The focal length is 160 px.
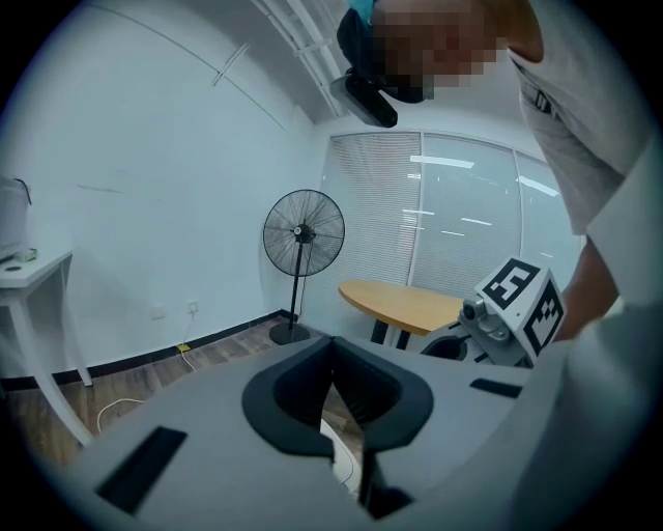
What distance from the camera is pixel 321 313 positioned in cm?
184.9

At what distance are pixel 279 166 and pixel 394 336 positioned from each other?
227.3 cm

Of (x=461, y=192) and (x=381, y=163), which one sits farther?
(x=381, y=163)

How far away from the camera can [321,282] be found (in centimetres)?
184.4

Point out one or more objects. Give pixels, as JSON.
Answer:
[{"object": "round wooden table", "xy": [410, 304]}]

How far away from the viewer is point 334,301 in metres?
1.79

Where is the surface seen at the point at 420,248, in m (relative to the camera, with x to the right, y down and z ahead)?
(0.868, -0.145, 1.437)

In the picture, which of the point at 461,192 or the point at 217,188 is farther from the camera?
the point at 461,192

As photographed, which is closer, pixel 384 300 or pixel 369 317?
pixel 384 300

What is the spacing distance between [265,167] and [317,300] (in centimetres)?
159.0

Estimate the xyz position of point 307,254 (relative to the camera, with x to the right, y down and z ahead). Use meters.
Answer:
(-0.256, -0.083, 1.544)

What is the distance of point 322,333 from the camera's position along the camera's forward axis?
1.79 m

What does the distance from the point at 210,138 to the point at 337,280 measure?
1785 mm

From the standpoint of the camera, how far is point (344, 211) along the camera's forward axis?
173.9 centimetres

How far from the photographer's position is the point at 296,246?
1517mm

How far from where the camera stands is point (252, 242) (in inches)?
56.66

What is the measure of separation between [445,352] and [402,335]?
1219mm

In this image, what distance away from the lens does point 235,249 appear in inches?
50.21
